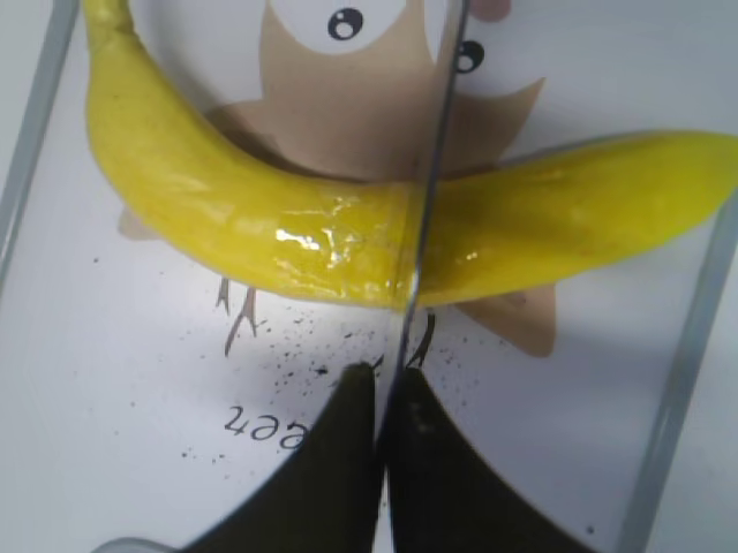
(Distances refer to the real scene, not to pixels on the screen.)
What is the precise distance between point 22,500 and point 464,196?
0.533 ft

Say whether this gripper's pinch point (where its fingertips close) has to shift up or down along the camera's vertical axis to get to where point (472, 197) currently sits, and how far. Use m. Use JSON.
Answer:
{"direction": "up", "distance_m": 0.047}

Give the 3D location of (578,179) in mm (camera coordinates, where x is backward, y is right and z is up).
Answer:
(-136, 49, 19)

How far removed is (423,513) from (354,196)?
81 mm

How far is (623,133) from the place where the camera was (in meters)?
0.167

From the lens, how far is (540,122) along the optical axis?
16.7 cm

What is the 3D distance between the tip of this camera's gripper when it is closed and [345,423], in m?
0.029

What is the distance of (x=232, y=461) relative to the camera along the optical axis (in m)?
0.173

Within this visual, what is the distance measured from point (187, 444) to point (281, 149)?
9.4 cm

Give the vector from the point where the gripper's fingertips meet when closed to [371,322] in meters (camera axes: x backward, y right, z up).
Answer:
(-0.050, -0.002, 0.013)

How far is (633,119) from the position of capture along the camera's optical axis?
16.7 centimetres

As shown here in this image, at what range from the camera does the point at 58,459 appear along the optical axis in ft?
0.573

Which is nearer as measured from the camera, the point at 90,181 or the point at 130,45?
the point at 130,45

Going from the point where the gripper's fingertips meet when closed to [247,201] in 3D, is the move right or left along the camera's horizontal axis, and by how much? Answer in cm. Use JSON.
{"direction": "left", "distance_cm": 3.2}

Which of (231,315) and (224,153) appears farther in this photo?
(231,315)

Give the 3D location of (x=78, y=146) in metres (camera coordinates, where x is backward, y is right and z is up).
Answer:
(-0.170, -0.087, 0.033)

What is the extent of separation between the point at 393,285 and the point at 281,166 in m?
0.055

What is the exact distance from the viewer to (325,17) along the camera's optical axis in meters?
0.165

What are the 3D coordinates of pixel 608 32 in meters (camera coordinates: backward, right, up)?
(-0.166, 0.069, 0.066)

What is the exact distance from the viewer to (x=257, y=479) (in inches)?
6.82

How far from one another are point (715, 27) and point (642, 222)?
74 mm

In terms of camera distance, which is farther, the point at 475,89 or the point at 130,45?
the point at 475,89

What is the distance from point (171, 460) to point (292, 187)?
0.097 metres

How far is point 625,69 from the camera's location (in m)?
0.166

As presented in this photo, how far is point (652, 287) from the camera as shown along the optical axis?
0.169 meters
